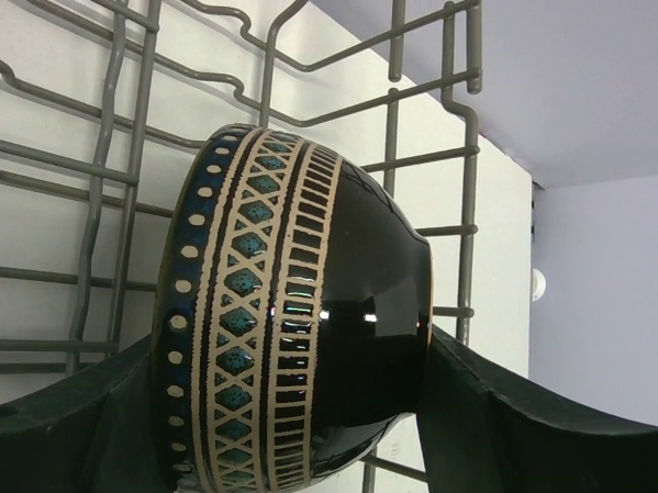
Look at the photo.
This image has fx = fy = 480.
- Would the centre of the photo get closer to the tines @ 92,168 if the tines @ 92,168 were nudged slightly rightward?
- yes
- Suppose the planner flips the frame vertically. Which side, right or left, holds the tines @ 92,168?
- left
